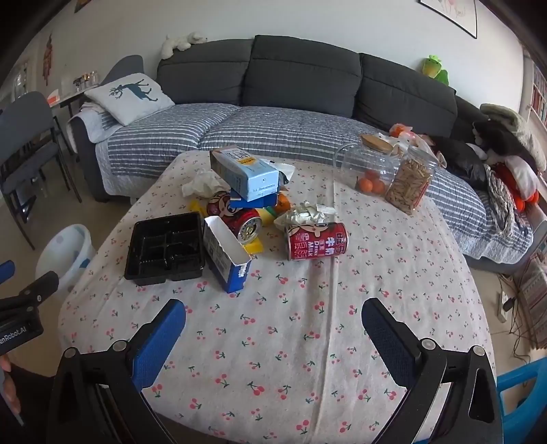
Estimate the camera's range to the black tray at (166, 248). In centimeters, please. approximately 27.3cm
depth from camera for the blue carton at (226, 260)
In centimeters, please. approximately 23.9cm
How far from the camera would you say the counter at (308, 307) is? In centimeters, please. approximately 25.8cm
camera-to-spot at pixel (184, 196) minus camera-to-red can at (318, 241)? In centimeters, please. approximately 11.0cm
